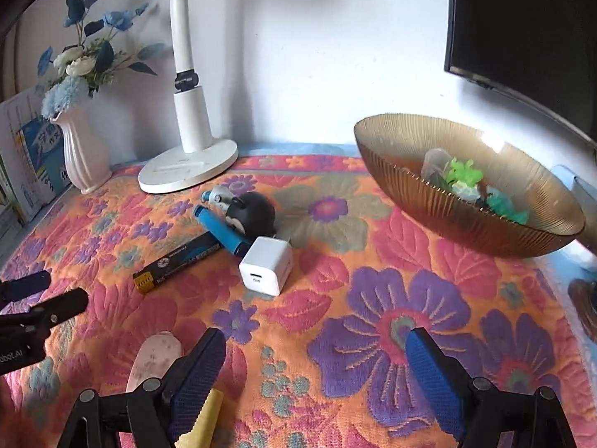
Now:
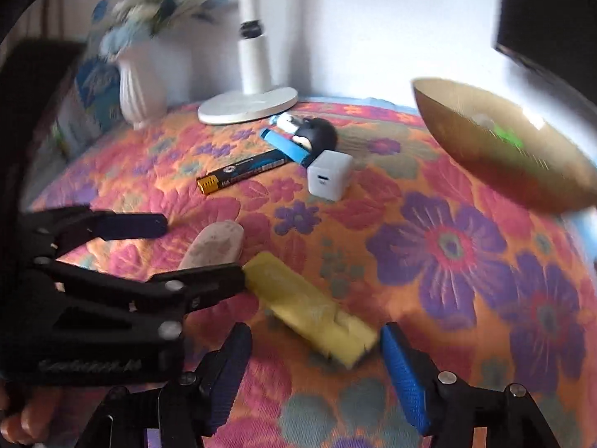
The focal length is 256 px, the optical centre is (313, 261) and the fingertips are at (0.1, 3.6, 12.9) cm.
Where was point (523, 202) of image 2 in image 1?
[487, 248]
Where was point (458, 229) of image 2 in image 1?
[413, 308]
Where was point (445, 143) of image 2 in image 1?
[394, 195]
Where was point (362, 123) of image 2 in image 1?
[305, 179]
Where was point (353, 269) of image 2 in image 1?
[296, 383]
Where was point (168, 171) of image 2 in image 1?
[109, 258]
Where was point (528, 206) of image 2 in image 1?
[493, 252]
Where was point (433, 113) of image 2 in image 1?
[379, 164]
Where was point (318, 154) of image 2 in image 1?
[251, 241]
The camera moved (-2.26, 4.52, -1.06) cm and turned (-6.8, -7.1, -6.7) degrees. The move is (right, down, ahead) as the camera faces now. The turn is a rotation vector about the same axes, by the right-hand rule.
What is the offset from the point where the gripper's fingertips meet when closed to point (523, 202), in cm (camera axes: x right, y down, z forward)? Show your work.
Match in image 1: (487, 248)
Lens distortion: too large to triangulate
Estimated depth: about 17.1 cm
Right of the camera: about 19.2 cm
Down from the camera: about -5.4 cm
Offset = (right, down, depth) - fingertips = (19.2, -5.4, 17.1) - (0.1, 3.6, 12.9) = (19.1, -9.0, 4.2) cm
Is that point where the fingertips would close? no
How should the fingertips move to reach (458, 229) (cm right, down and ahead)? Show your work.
Match in image 1: (413, 308)
Lens distortion: too large to triangulate
Estimated depth: about 16.6 cm
Right of the camera: about 10.7 cm
Down from the camera: about -2.4 cm
Offset = (right, down, depth) - fingertips = (10.7, -2.4, 16.6) - (0.1, 3.6, 12.9) = (10.6, -6.0, 3.7) cm
Is that point where the fingertips would close? no
